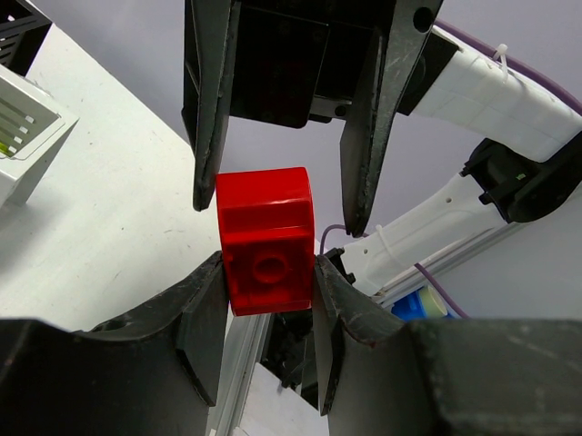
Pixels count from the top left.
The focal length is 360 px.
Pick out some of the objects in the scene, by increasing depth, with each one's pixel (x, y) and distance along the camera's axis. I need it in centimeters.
- white plastic basket: [34, 127]; 30.4 cm
- blue container: [425, 302]; 83.3 cm

